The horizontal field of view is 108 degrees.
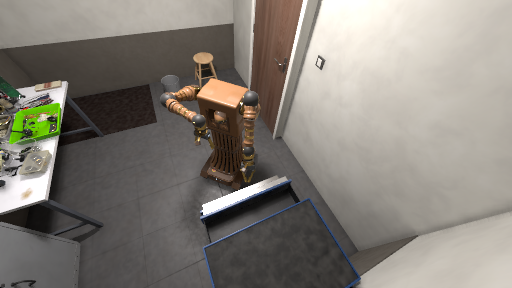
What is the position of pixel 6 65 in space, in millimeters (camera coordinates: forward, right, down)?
(2082, -2767, -871)

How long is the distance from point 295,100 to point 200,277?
186.6cm

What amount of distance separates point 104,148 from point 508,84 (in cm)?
318.9

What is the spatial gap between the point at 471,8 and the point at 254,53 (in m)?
1.899

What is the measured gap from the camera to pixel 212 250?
3.210 feet

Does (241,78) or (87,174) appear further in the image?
(241,78)

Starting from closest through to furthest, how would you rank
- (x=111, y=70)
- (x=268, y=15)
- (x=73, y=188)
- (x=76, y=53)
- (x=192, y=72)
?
(x=268, y=15) → (x=73, y=188) → (x=76, y=53) → (x=111, y=70) → (x=192, y=72)

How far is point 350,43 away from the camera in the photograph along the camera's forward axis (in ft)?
4.009

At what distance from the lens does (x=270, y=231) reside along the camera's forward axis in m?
1.053

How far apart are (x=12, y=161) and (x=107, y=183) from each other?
2.677 feet

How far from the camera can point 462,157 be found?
2.882 ft

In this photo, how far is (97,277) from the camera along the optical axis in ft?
5.036

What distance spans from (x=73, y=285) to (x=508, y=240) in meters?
2.485

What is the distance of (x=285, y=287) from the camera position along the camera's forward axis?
2.976 ft

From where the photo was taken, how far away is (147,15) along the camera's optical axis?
2399mm

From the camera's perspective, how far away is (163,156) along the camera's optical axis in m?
2.255

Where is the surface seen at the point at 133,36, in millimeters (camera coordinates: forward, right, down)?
(2495, -1628, -1429)

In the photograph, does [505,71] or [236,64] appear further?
[236,64]

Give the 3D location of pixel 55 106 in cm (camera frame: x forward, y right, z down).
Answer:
(157.3, -168.0, -31.4)

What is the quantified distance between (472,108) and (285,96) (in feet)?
4.420

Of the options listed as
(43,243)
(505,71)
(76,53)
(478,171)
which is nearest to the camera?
(505,71)

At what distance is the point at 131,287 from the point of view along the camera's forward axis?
4.962 feet

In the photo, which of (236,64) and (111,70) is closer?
(111,70)
